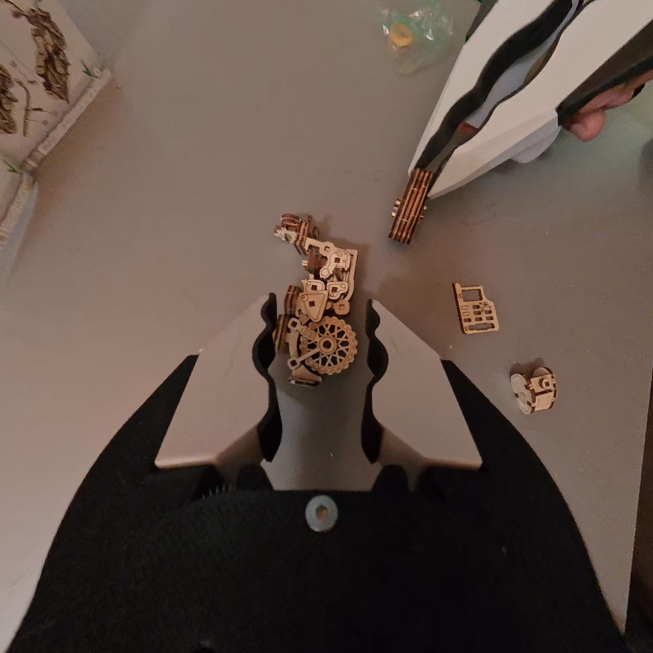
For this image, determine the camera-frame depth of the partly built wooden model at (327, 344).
15.7 cm.
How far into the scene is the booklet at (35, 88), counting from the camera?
15.7 cm.
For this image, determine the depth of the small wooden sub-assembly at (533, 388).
17.9 cm.
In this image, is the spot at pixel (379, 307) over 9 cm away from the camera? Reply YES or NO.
YES.
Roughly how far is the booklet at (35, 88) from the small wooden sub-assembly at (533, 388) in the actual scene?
35.1 cm.
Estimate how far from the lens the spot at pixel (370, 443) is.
7.9 cm.
